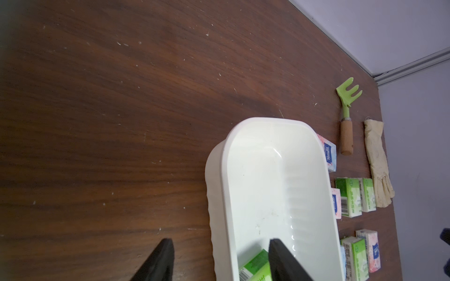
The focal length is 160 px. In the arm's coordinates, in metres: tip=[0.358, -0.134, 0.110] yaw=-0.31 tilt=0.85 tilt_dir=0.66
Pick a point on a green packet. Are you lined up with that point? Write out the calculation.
Green packet: pixel (255, 271)
Going straight down, the gripper lands at: (179, 215)
Offset right in the image ≈ 0.082 m
Offset up in the image ≈ -0.061 m
Image right, in the arm's axes = (cos(yaw), sin(yaw)) = (cos(-0.31), sin(-0.31)) = (0.952, -0.305)
Image up, in the arm's axes = (-sin(yaw), cos(yaw)) = (0.305, 0.952)
Move = offset right × image right + offset up × image up = 0.082 × (0.952, -0.305) + (-0.061) × (0.305, 0.952) = (0.059, -0.083) m
Goal = tip + move = (0.358, -0.134) + (0.059, -0.083) = (0.417, -0.217) m
Distance to move = √(0.059² + (-0.083)²) = 0.102 m
Lined up (within 0.02 m)? 0.102 ≥ 0.02, so no
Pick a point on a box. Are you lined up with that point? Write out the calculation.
Box: pixel (347, 184)
Going straight down, the gripper lands at: (179, 215)
Offset right in the image ≈ 0.336 m
Offset up in the image ≈ 0.029 m
Image right, in the arm's axes = (cos(yaw), sin(yaw)) = (cos(-0.31), sin(-0.31)) = (0.952, -0.305)
Image up, in the arm's axes = (-sin(yaw), cos(yaw)) = (0.305, 0.952)
Move = offset right × image right + offset up × image up = 0.336 × (0.952, -0.305) + 0.029 × (0.305, 0.952) = (0.329, -0.075) m
Goal = tip + move = (0.358, -0.134) + (0.329, -0.075) = (0.687, -0.209) m
Distance to move = √(0.329² + (-0.075)²) = 0.337 m
Lined up (within 0.02 m)? 0.337 ≥ 0.02, so no
